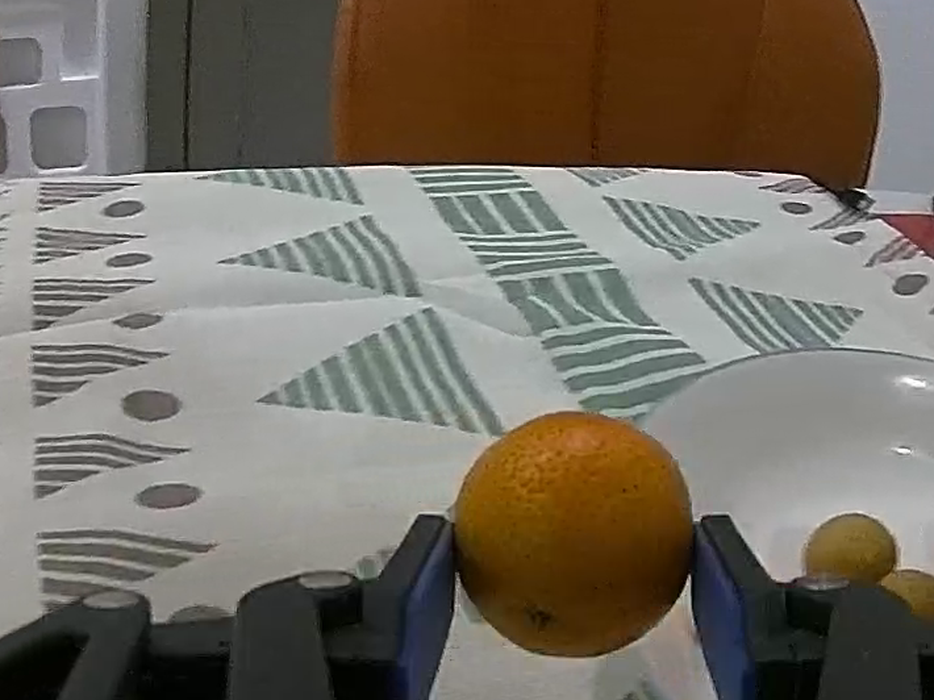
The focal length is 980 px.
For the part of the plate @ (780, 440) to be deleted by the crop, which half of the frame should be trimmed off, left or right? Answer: right
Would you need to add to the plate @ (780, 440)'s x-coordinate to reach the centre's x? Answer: no
